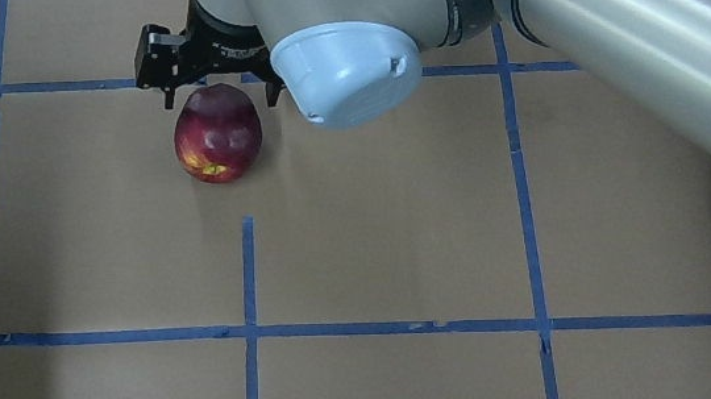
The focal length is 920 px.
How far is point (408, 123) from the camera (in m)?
0.858
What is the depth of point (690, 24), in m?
0.396
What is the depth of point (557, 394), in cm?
75.0
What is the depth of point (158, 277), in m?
0.806
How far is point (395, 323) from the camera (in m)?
0.783
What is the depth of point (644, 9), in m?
0.419
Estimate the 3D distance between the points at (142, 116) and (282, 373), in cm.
26.7
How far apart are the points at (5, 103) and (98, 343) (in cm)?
24.8
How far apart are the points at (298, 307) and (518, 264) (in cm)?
19.5
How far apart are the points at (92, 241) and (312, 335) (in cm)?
21.1
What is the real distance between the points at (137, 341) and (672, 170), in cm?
49.9
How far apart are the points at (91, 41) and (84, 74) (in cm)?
3.5
